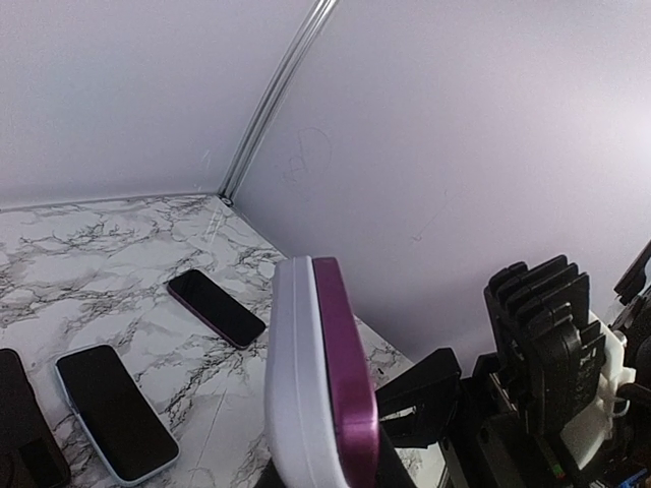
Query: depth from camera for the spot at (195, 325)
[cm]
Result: The spot at (195, 325) sits about 42.6 cm away.
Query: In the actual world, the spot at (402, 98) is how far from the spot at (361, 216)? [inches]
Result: It comes to 10.0 in.
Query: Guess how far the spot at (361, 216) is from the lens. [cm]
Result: That's 70.0 cm.
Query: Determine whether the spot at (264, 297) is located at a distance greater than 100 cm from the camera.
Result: Nope
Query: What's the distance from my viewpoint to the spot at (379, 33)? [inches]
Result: 24.4 in, roughly.
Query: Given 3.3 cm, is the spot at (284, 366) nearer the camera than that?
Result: Nope
